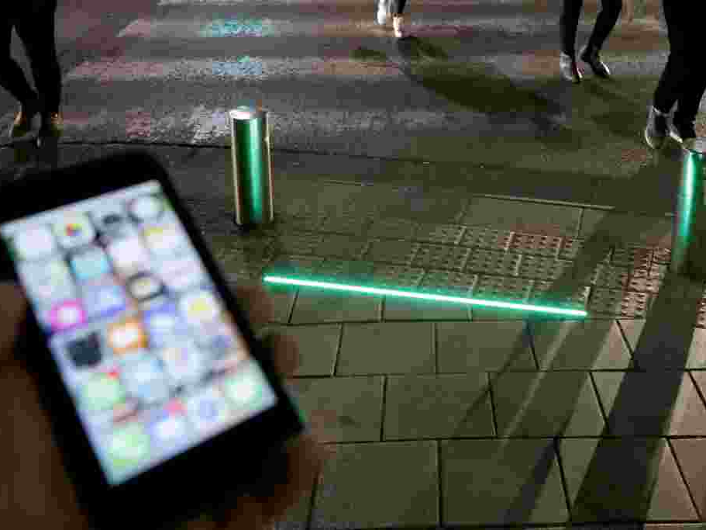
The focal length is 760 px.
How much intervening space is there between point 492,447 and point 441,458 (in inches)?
8.3

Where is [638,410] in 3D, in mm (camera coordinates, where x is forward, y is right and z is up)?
(3146, 1180, -600)

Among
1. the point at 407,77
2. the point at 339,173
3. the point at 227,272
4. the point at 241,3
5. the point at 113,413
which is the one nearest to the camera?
the point at 113,413

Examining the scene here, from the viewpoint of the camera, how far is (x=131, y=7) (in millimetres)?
10267

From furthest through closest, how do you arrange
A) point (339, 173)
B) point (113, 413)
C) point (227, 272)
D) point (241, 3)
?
point (241, 3), point (339, 173), point (227, 272), point (113, 413)

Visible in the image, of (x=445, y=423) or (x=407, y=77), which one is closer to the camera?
(x=445, y=423)

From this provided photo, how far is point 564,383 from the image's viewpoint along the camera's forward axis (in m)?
3.30

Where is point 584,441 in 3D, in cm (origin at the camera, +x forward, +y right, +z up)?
(298, 91, -69)

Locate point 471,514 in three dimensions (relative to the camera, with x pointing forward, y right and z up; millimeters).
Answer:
(2675, 416, -873)

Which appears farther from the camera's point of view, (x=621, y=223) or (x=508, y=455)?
(x=621, y=223)

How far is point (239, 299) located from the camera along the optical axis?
1.52 meters

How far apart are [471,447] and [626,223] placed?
2.27m

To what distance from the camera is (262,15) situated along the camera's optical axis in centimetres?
979

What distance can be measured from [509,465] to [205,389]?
70.4 inches

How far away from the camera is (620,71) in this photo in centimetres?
739

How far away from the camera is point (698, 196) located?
3.92 meters

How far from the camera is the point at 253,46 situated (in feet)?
27.7

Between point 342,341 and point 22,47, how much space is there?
22.1 feet

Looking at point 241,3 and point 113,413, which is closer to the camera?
point 113,413

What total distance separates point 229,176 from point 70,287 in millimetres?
4064

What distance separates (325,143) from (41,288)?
467 cm

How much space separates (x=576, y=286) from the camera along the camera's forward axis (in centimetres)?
402

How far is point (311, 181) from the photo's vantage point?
17.1ft
